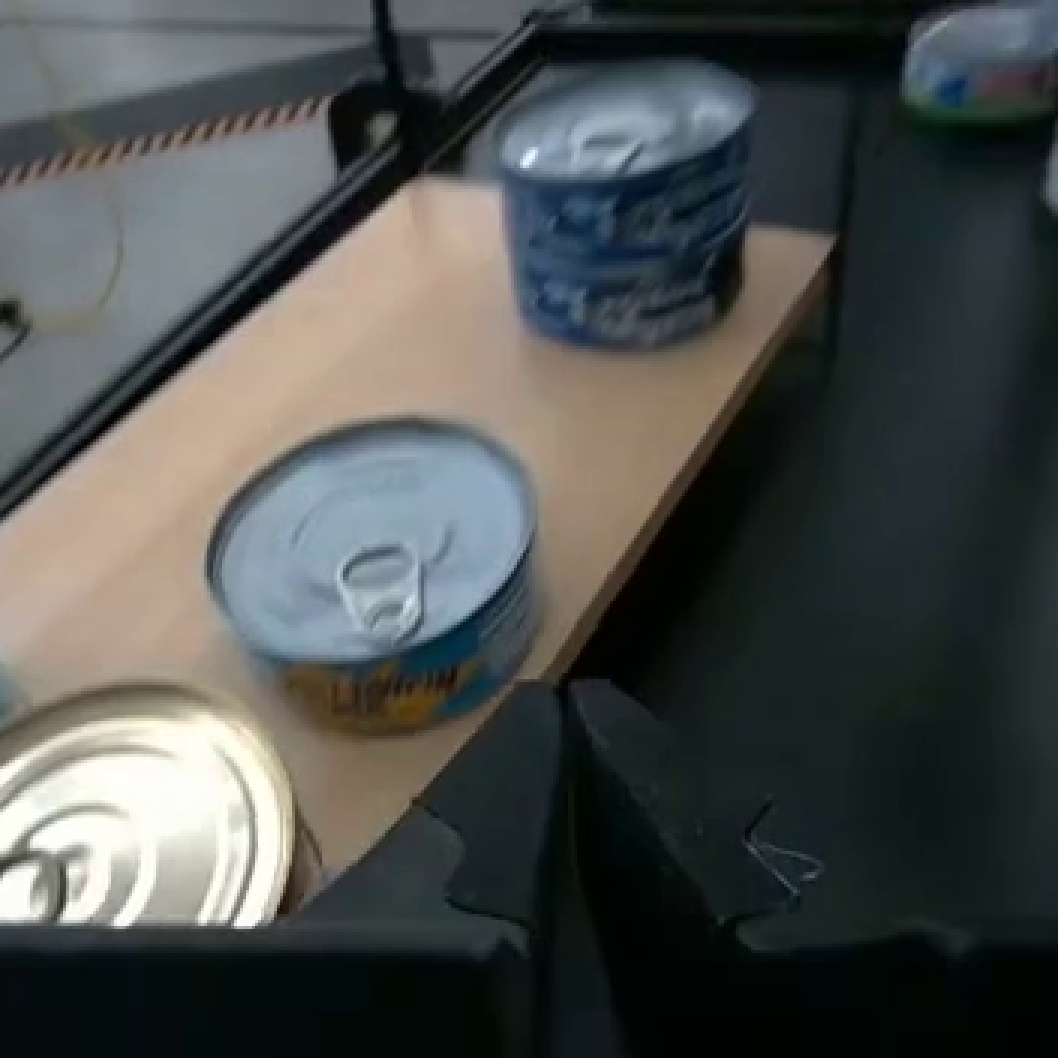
1. If an object sitting exactly at the photo's centre swapped places with the round gold-topped metal tin at (109, 816), which way would that object move, left or right?
left
2. In a list sorted by decreasing x-coordinate, would an object exactly at the image centre come after or before the round gold-topped metal tin at (109, 816)?
before
